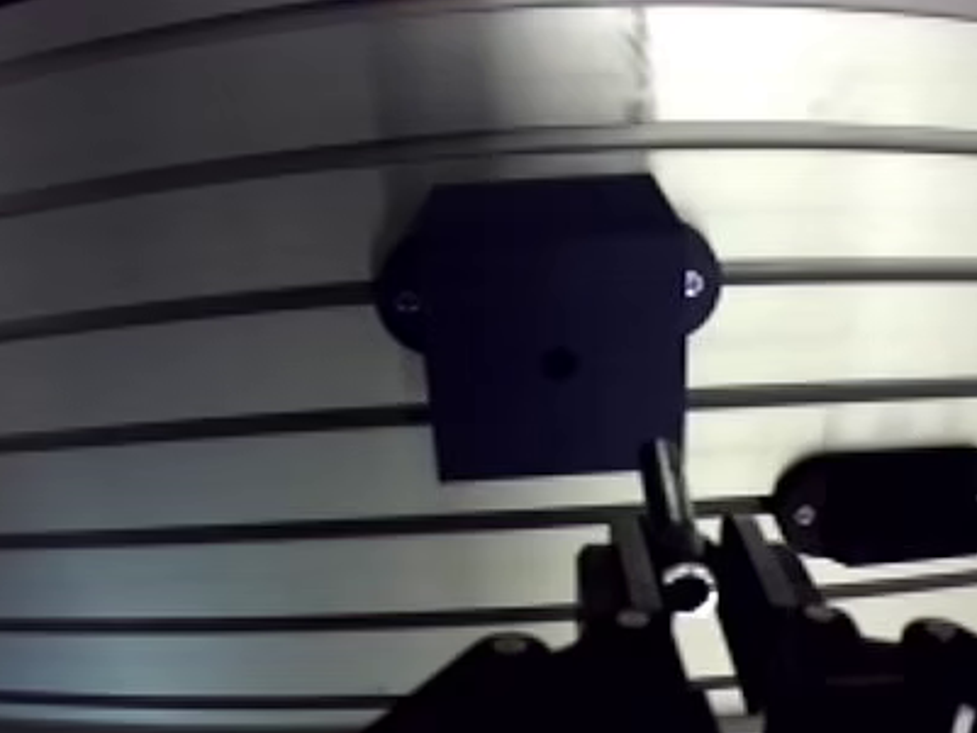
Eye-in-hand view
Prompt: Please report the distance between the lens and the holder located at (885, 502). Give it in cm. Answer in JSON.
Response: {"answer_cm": 35.1}

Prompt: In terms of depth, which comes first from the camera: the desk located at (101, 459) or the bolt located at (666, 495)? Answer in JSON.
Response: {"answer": "bolt"}

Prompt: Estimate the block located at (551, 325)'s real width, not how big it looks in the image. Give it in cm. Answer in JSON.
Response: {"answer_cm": 10.8}

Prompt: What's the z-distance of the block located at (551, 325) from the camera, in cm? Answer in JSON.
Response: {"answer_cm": 25.6}

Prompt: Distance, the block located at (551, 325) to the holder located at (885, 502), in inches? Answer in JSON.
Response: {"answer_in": 6.9}

